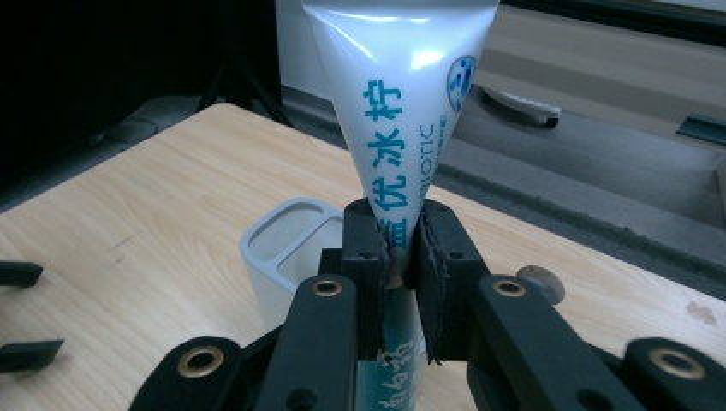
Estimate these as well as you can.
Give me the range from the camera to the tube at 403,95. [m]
0.074 meters
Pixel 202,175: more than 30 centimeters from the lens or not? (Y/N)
Y
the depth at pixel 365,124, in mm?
77 millimeters
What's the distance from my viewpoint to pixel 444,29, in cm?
7.4 centimeters
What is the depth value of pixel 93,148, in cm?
143.1 centimeters
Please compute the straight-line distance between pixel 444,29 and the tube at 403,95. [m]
0.016 meters
